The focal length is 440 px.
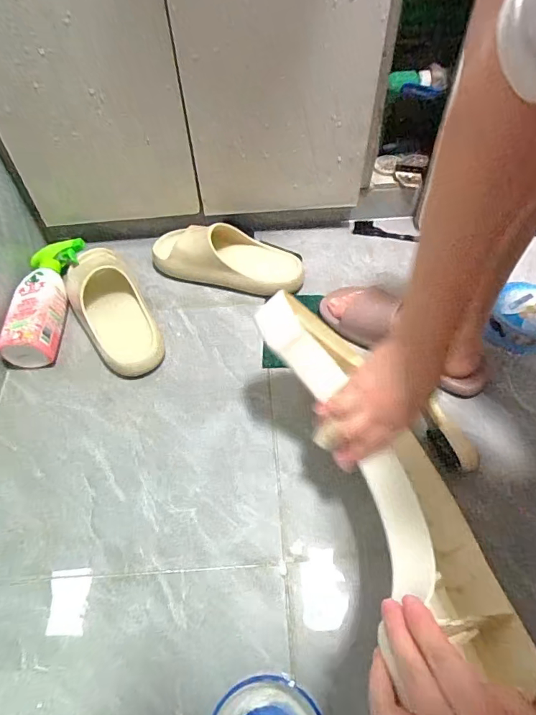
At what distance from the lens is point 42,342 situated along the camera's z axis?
2.076ft

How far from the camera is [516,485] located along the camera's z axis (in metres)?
0.571

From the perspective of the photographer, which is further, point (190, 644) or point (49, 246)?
point (49, 246)

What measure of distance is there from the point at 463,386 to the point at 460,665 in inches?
17.19

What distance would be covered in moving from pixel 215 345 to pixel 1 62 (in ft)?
1.516

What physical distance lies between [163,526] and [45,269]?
0.443 meters

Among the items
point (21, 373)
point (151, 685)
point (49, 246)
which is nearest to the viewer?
point (151, 685)

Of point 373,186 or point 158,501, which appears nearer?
point 158,501

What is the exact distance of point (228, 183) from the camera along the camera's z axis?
745 mm

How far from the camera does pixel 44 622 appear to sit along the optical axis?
0.483 meters

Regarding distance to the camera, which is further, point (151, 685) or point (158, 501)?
point (158, 501)

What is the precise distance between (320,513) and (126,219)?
59.1cm

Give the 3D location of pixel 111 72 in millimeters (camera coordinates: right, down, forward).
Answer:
(-213, -388, 596)

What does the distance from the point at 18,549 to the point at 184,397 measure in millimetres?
272

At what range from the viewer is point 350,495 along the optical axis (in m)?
0.573

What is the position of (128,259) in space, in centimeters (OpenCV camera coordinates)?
(-24.9, -17.5, 78.4)

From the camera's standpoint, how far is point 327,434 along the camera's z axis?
18.58 inches

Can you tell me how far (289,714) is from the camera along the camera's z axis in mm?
441

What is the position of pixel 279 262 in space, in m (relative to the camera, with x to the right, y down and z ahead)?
(0.020, -0.163, 0.754)

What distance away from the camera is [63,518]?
1.773 ft

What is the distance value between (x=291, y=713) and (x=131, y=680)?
16.8 cm

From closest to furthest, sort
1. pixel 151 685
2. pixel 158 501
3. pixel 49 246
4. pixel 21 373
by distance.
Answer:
pixel 151 685
pixel 158 501
pixel 21 373
pixel 49 246

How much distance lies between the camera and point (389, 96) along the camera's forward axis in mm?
722
